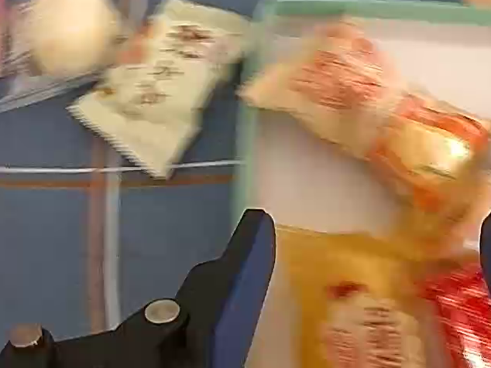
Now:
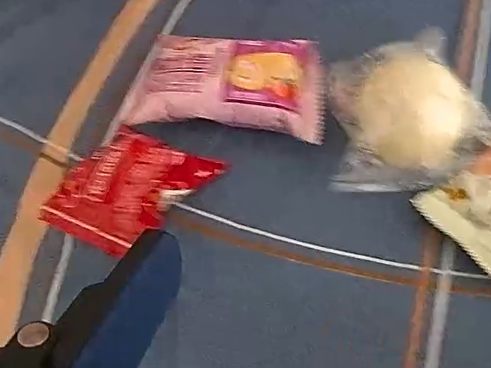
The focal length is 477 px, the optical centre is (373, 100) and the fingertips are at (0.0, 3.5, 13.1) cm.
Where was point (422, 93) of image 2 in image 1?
[51, 2]
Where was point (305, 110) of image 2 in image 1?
out of view
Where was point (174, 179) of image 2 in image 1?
out of view
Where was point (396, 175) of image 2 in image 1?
[46, 86]
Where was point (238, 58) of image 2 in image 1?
out of view
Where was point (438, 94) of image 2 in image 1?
out of view
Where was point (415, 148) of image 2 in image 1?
[48, 55]
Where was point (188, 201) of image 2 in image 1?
out of view
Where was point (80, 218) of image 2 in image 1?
out of view
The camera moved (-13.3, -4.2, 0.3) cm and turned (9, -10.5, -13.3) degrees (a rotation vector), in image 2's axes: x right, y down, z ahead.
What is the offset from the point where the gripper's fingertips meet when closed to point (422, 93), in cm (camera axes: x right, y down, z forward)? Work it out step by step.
Match in image 1: (51, 2)
Lens distortion: too large to triangulate
Estimated depth ≈ 22.1 cm
Right of the camera = (x - centre x) · depth / focal length = (422 - 373) · 22.1 / 477 = 2.3 cm
Down from the camera = (y - centre y) · depth / focal length = (93 - 100) · 22.1 / 477 = -0.3 cm
Offset = (right, down, depth) - fingertips = (2.3, -0.3, 22.1) - (0.0, 3.5, 13.1) = (2.3, -3.8, 9.0) cm
Between the fingers? no
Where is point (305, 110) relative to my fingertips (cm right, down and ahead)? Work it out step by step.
Match in image 1: out of view, so can't triangulate
Estimated depth ≈ 23.7 cm
Right of the camera = (x - centre x) · depth / focal length = (305 - 373) · 23.7 / 477 = -3.4 cm
Down from the camera = (y - centre y) · depth / focal length = (110 - 100) · 23.7 / 477 = 0.5 cm
Offset = (right, down, depth) - fingertips = (-3.4, 0.5, 23.7) - (0.0, 3.5, 13.1) = (-3.4, -3.0, 10.6) cm
Between the fingers? no
